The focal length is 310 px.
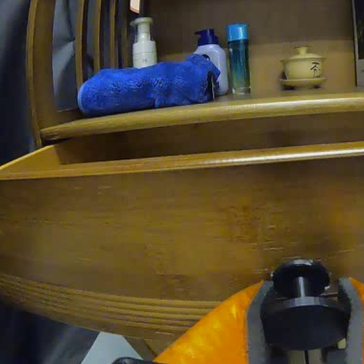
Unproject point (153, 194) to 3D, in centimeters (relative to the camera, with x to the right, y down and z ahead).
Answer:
(-1.4, 0.7, 14.4)

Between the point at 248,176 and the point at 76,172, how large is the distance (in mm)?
89

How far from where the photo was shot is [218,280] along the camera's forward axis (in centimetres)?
15.5

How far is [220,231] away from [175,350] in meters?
0.068

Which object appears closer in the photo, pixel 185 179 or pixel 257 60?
pixel 185 179

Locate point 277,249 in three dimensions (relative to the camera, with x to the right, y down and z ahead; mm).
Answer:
(43, 37, 138)

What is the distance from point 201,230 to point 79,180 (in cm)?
6.9

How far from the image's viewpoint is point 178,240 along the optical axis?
151 millimetres

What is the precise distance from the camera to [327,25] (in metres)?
0.498

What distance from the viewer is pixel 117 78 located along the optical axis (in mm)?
378

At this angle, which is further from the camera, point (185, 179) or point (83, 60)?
point (83, 60)

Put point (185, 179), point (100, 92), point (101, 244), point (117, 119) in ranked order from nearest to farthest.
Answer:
point (185, 179) < point (101, 244) < point (117, 119) < point (100, 92)

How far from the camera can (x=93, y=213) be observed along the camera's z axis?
0.160 m

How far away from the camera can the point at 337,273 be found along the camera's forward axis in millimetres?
135

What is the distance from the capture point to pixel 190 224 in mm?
145

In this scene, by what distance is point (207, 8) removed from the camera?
0.566 meters

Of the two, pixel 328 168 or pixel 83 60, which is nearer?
pixel 328 168

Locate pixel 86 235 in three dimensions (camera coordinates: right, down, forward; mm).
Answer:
(-57, 35, 168)

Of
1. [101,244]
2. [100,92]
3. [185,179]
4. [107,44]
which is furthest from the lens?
[107,44]

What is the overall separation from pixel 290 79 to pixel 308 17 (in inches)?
7.05

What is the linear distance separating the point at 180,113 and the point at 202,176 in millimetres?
177

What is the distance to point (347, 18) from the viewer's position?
47.8 cm

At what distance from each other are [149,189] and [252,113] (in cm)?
16.8
